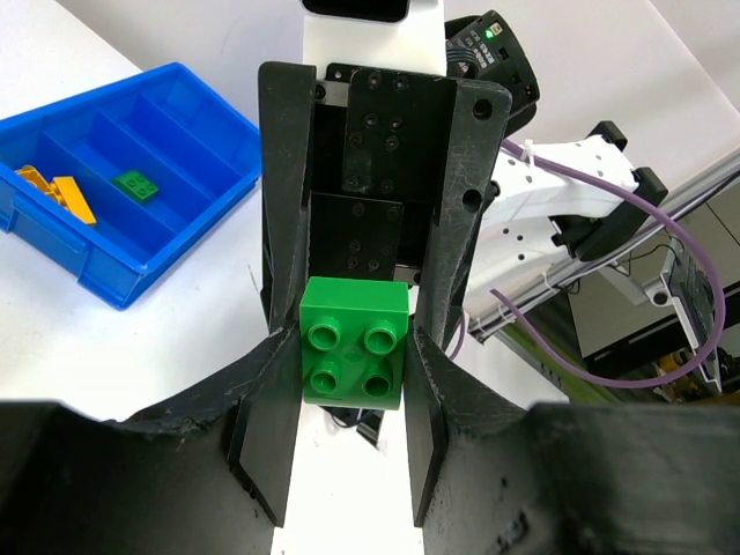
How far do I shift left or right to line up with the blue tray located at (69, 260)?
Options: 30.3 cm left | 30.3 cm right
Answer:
30.3 cm left
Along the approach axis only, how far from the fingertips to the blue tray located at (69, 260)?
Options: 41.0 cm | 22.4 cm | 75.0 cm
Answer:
22.4 cm
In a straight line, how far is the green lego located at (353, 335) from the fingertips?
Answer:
1.6 cm.
